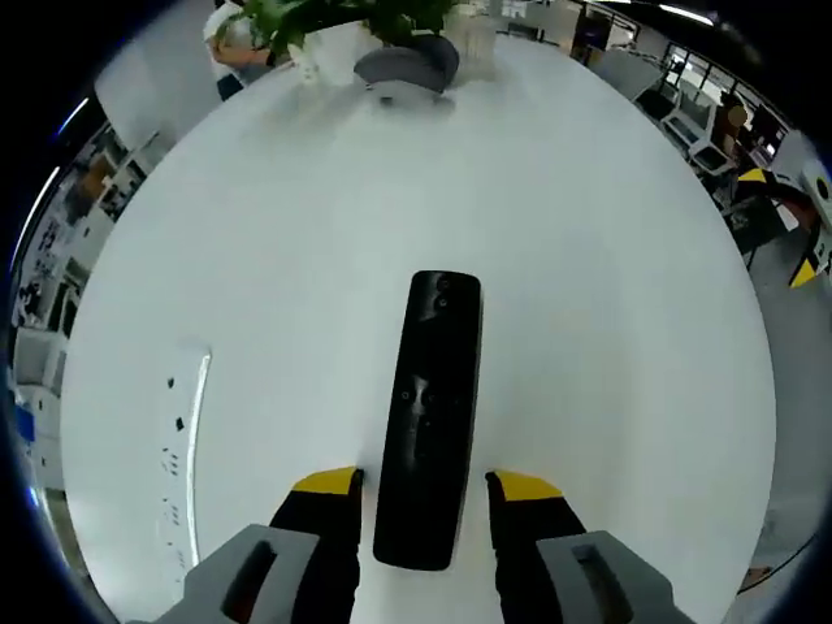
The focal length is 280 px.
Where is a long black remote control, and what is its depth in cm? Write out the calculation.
Position in the image: (434, 386)
Opposite edges: (389, 414), (472, 426)
Apparent size = sqrt((472 - 389)^2 + (426 - 414)^2) = 84 px
Real size ≈ 3.9 cm
Distance = focal length * real size / apparent size = 280 * 3.9 / 84 = 13.0 cm
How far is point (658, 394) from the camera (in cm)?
13.5
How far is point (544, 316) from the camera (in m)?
0.155
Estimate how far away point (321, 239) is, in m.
0.178
